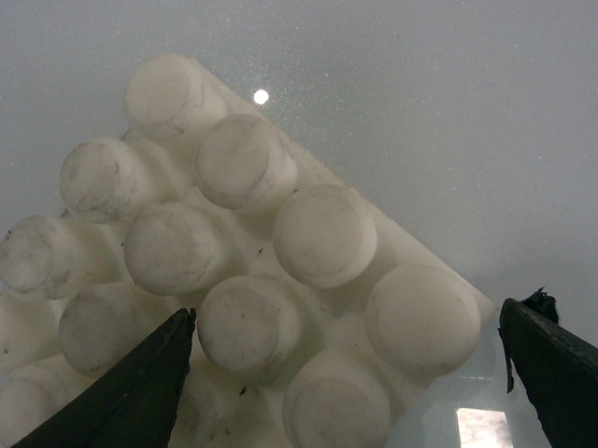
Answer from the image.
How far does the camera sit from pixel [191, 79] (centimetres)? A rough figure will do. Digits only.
11
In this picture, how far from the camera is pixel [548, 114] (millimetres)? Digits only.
115
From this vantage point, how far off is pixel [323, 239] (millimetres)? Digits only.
91
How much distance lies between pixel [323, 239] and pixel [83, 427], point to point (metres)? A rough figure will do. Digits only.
0.06
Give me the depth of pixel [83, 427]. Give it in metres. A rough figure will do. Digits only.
0.06
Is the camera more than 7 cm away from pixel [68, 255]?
yep
